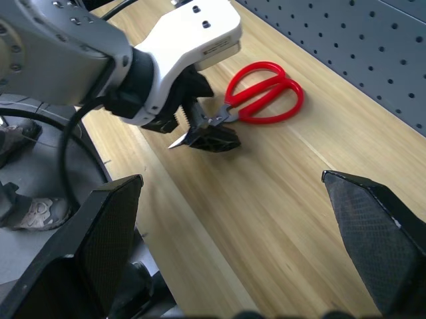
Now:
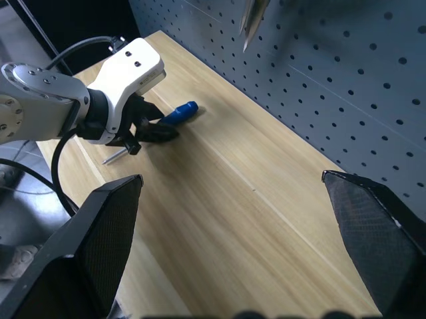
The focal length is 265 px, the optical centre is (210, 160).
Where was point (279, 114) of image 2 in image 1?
[315, 49]
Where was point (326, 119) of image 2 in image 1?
[372, 45]
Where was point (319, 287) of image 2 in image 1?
hidden
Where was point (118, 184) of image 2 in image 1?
on the gripper
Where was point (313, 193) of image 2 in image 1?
[347, 129]
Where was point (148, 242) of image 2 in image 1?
[166, 169]
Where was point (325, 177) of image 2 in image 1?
on the gripper
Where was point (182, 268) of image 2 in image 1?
[201, 196]
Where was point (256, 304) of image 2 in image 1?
[279, 234]
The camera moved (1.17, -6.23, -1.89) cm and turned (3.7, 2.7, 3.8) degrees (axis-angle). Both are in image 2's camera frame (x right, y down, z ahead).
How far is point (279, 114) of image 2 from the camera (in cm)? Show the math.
Same point in image 1: (315, 49)
Lens distortion: small
Without the rotation = (315, 49) rotated by (-3.7, -2.7, -3.8) degrees = (292, 64)
Disparity in y = 64 − 114 = -50 px
Pixels from centre = 64 − 160 = -96 px
Depth = (focal length × move down − pixels from centre × move ahead) ÷ disparity = (265 × (-6.23) − (-96) × (-1.89)) ÷ (-50) = (-1650.95 − 181.44) ÷ (-50) = -1832.39 ÷ (-50) = 36.6 cm
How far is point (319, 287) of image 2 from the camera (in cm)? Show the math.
Same point in image 1: hidden, so can't triangulate
Depth ≈ 25.7 cm
